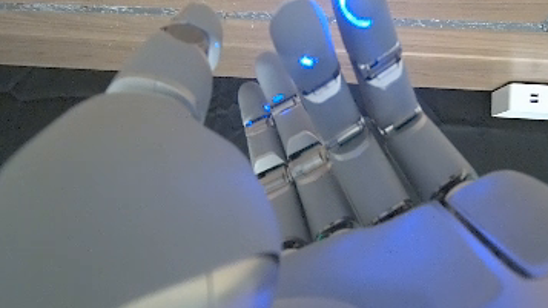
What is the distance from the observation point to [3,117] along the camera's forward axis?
2.483 feet

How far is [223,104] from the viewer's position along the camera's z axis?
2.218 ft

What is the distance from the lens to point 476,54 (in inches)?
16.49

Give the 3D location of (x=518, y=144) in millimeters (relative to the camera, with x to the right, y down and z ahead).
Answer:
(444, -15, 560)

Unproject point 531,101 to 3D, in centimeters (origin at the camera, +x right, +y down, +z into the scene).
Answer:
(42.5, -7.9, 50.4)

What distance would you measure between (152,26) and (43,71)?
15.56 inches

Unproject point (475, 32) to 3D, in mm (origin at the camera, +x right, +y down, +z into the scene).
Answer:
(230, -128, 359)

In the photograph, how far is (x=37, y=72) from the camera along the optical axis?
743mm

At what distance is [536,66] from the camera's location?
434 mm

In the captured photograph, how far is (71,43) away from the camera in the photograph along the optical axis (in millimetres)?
575

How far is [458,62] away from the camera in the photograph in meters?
0.45

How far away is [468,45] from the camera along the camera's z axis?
394 millimetres

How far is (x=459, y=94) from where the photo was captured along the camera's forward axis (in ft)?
1.93
